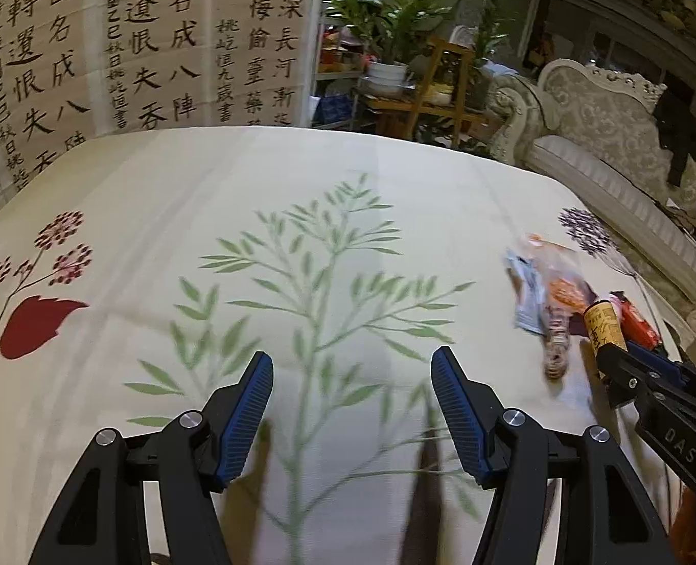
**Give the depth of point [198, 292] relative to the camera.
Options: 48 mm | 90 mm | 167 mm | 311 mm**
167 mm

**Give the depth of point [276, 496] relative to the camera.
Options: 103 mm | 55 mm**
103 mm

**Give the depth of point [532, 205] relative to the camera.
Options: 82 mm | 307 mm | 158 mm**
307 mm

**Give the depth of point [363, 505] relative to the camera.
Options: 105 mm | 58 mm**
105 mm

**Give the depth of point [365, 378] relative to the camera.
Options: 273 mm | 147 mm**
147 mm

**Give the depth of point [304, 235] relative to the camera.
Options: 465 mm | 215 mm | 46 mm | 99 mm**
215 mm

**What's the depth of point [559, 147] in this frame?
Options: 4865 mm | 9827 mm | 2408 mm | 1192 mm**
1192 mm

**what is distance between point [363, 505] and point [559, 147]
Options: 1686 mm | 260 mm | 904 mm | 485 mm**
1686 mm

